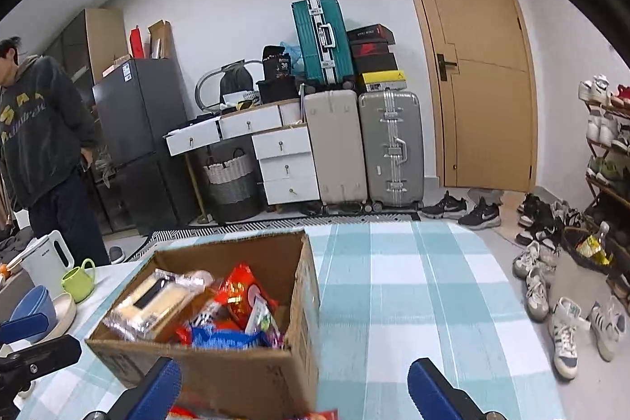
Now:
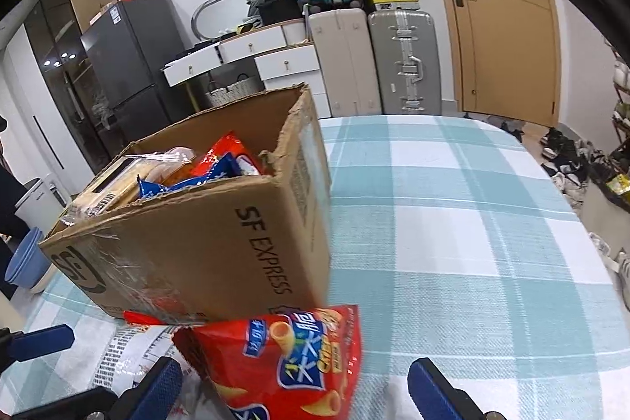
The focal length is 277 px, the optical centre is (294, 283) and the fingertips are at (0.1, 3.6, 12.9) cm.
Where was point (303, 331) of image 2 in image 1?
out of view
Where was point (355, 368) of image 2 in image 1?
out of view
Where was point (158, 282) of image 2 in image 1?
[197, 390]
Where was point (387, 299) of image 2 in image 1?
[359, 403]
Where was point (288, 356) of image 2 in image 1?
out of view
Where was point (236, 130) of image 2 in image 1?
[247, 260]
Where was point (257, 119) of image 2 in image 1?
[265, 255]
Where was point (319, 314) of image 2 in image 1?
[312, 419]
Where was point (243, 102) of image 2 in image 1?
[254, 240]
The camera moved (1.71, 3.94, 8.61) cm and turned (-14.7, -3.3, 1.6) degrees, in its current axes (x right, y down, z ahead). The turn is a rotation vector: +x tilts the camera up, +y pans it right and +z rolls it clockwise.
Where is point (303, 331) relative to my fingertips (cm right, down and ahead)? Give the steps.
Same point in image 1: out of view, so can't triangulate
Depth ≈ 12.8 cm
Right of the camera = (x − centre x) × depth / focal length = (303 − 294) × 12.8 / 277 = 0.4 cm
Down from the camera = (y − centre y) × depth / focal length = (331 − 283) × 12.8 / 277 = 2.2 cm
Offset = (right, down, depth) − fingertips = (0.4, 2.2, 12.8) − (0.1, 3.6, 12.9) = (0.3, -1.4, -0.1) cm
Between the fingers? maybe
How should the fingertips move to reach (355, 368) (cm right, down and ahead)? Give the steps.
Same point in image 1: out of view, so can't triangulate
Depth ≈ 14.9 cm
Right of the camera ≈ 3.5 cm
Down from the camera ≈ 4.8 cm
Offset = (right, down, depth) − fingertips = (3.5, 4.8, 14.9) − (0.1, 3.6, 12.9) = (3.4, 1.2, 2.0) cm
Between the fingers? no
